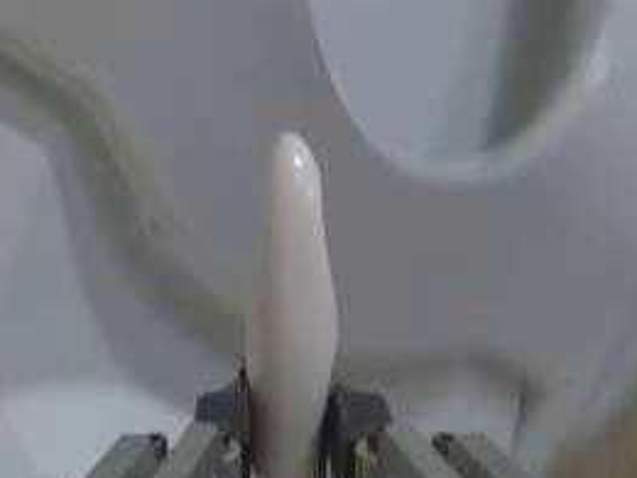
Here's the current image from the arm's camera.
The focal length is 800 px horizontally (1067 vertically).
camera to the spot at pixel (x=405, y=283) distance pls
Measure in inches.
Close to 12.9 in.
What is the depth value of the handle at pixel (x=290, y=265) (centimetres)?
Its depth is about 17.5 cm.
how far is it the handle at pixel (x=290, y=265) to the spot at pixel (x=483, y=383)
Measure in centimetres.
The distance is about 22.5 cm.
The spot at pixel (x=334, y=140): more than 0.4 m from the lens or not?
No
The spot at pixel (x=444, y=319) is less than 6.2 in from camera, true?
No
